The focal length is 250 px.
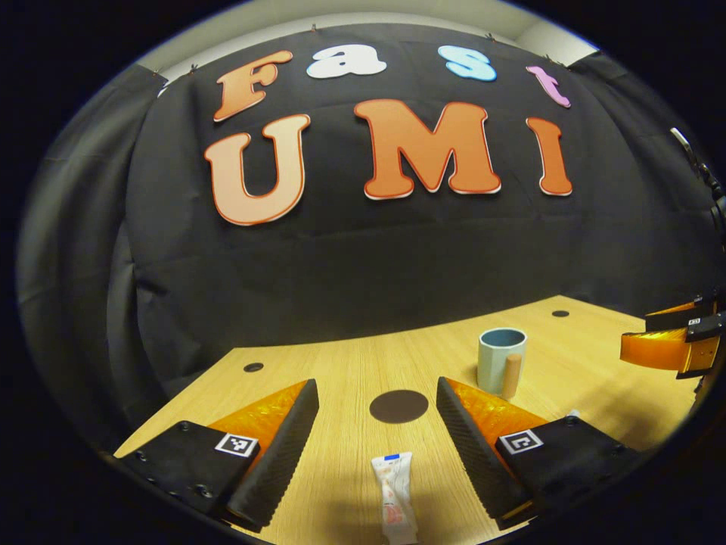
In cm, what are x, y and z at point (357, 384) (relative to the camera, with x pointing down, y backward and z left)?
(25.5, -43.7, 1.4)

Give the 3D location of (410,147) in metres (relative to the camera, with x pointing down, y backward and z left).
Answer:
(-0.367, -0.542, -0.117)

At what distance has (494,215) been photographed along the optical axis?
1.952ft

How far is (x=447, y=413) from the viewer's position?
0.109 metres

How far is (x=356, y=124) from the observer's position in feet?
1.709

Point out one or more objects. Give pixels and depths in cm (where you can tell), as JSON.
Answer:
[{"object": "white toothpaste", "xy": [396, 495]}, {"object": "light blue cup", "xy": [501, 358], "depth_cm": 30.1}, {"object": "dark round coaster", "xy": [398, 405], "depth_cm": 34.9}]

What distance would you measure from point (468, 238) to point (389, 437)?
57.2 cm

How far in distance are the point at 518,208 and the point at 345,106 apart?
1.937 feet

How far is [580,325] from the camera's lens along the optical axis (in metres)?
0.439

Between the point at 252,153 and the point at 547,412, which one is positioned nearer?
the point at 547,412

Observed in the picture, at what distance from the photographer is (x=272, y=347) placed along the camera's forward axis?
0.675 meters

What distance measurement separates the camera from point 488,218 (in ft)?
1.962

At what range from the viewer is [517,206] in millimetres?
588

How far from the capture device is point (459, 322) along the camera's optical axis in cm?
66.9

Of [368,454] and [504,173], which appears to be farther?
[504,173]

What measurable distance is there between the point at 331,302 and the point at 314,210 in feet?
0.941

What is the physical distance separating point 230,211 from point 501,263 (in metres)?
0.800

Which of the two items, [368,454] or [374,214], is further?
[374,214]
